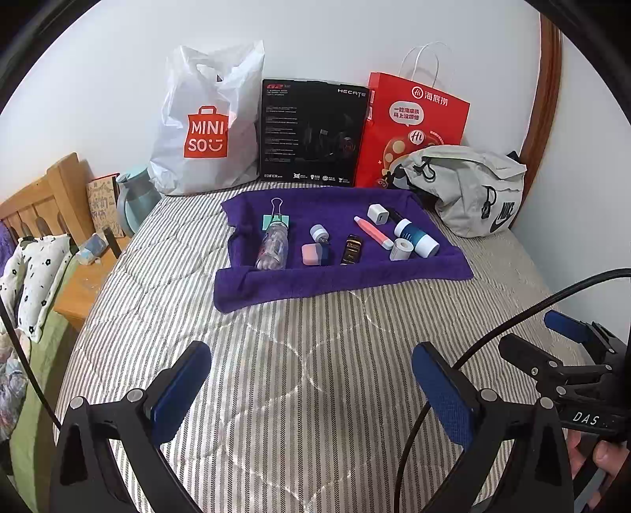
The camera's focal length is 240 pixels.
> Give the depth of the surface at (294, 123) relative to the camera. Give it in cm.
41.7 cm
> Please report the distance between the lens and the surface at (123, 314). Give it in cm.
25.5 cm
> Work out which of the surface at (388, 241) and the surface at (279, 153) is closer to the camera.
The surface at (388, 241)
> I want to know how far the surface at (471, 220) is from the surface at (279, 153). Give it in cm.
41.9 cm
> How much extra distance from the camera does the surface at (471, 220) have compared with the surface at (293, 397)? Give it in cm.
18.1 cm
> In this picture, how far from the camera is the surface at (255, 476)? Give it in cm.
15.5 cm
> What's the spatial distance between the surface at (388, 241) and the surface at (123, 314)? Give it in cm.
41.2 cm
